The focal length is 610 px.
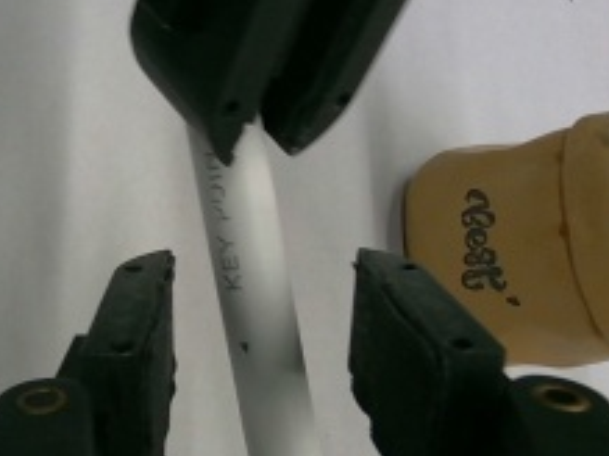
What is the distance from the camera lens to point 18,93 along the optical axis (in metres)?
0.145

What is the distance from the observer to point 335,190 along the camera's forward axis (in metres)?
0.213

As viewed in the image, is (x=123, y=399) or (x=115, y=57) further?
(x=115, y=57)

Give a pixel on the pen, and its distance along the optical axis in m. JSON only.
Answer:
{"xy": [257, 346], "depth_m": 0.099}

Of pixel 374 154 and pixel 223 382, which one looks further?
pixel 374 154

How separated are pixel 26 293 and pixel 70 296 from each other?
11mm

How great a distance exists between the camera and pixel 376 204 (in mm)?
226

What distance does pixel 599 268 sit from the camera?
0.580 feet

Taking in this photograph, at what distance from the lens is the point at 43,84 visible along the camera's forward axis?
15.0cm

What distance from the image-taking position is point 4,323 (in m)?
0.128

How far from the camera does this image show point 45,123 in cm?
14.7

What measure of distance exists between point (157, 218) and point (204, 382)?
0.047 meters

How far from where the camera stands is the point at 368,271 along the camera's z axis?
9.2cm

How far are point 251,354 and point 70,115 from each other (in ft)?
0.296

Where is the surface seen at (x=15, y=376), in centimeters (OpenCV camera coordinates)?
(-6.5, 3.4, 12.7)

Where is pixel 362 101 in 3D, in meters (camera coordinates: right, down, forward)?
(0.021, -0.047, 0.235)

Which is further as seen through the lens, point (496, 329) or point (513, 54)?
point (513, 54)
